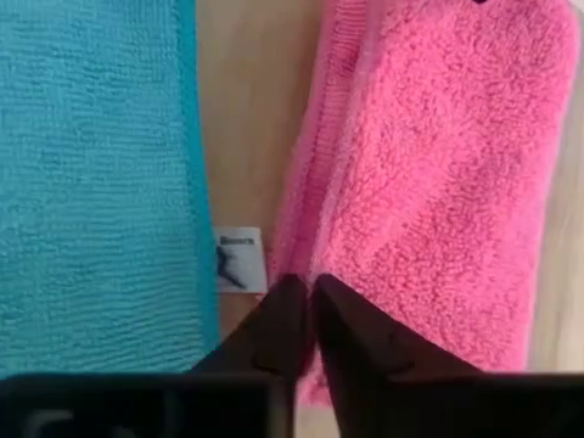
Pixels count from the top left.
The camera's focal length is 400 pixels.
Operator: Going by the picture, should the blue towel at (x=52, y=275) be shifted right or left to make it more off-centre?
Robot: Left
Operator: If you stood where the camera is, facing the same way, which way, left or right, would you turn your head to look straight at the blue towel at (x=52, y=275)?
Robot: Left
Operator: Suppose a sheet of paper hides the photo's right half. Would most of the pink towel at (x=422, y=159) be hidden?
Robot: Yes
